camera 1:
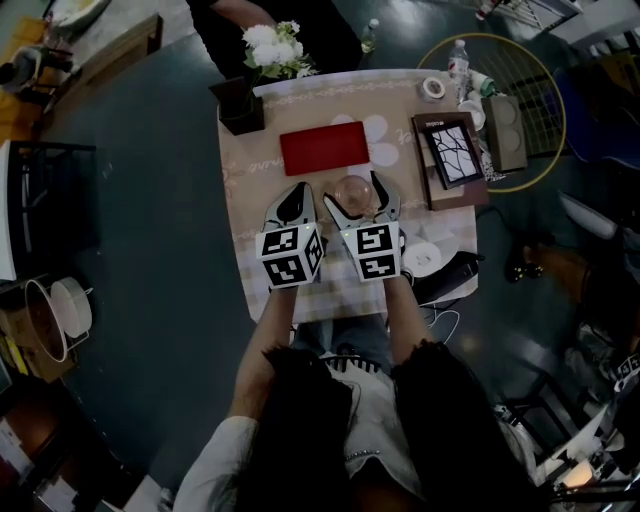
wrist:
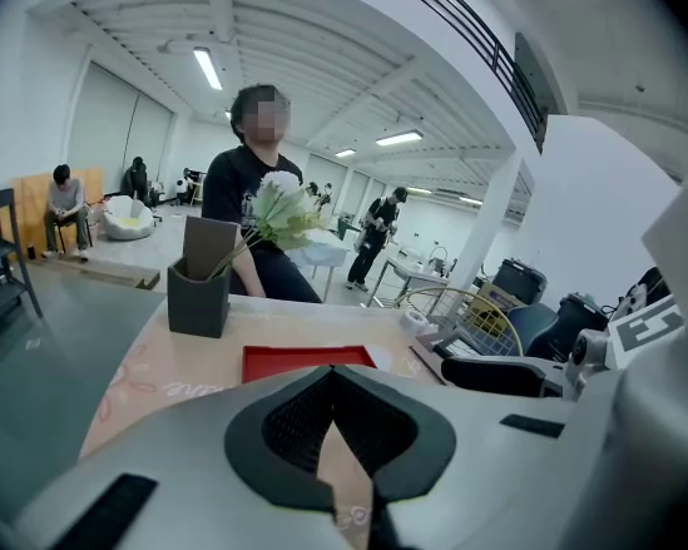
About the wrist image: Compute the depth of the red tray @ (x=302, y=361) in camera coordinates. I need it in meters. 0.25 metres.
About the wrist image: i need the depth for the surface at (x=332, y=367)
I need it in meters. 0.10 metres.
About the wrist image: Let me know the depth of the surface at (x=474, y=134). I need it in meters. 2.13 metres.
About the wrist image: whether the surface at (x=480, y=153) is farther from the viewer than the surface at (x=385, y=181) No.
